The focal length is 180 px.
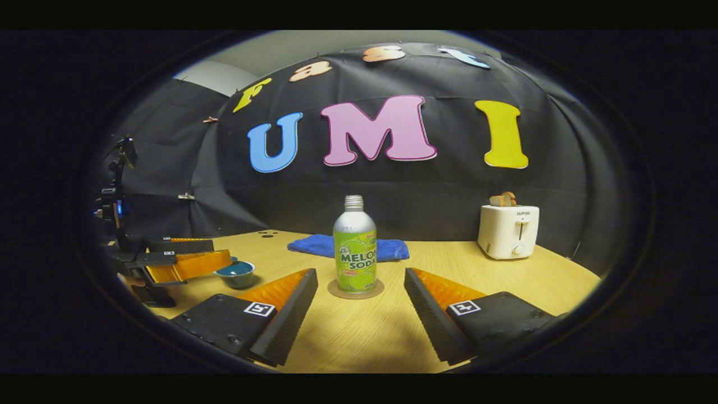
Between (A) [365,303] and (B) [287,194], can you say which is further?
(B) [287,194]

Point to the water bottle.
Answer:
(355,246)

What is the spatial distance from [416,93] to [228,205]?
101.5 centimetres

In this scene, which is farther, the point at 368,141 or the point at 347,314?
the point at 368,141

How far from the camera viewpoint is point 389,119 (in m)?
0.52

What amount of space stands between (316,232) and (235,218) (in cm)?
47.0

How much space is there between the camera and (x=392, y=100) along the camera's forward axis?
0.51 meters

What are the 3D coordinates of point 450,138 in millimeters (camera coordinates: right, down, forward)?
(287, -245, 481)

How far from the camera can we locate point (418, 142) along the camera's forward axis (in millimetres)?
512

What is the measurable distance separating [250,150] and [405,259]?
0.81 metres

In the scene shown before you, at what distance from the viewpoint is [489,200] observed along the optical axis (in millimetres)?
477

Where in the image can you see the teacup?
[235, 273]

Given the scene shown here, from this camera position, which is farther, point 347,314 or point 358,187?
point 358,187

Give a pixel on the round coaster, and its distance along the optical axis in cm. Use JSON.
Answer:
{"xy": [356, 295], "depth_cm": 26.0}

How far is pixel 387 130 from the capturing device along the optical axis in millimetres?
532

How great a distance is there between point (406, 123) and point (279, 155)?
1.679 ft

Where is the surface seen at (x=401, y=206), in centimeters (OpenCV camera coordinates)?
(13.5, 0.1, 57.9)

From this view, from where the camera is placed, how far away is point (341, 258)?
267 mm

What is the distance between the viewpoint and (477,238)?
51.5 centimetres

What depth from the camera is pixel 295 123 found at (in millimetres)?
616

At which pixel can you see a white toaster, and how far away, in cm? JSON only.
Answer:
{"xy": [508, 230], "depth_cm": 31.6}
